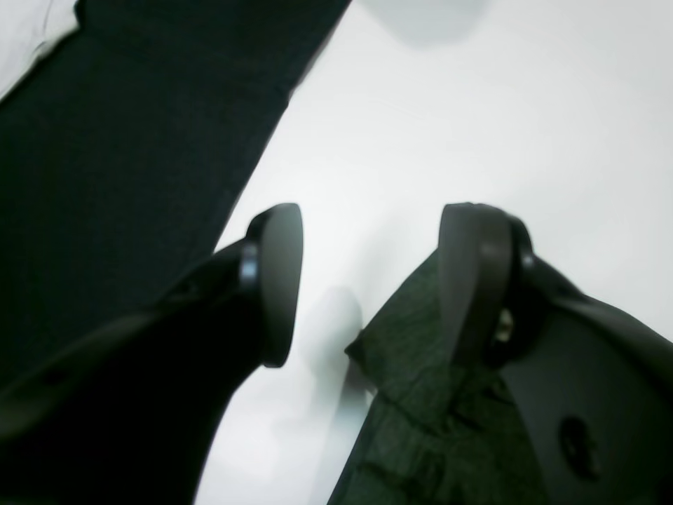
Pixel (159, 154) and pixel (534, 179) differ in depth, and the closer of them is pixel (534, 179).
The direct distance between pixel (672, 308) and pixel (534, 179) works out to 90 millimeters.
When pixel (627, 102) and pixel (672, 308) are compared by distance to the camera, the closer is pixel (672, 308).
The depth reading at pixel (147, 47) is 249 millimeters.
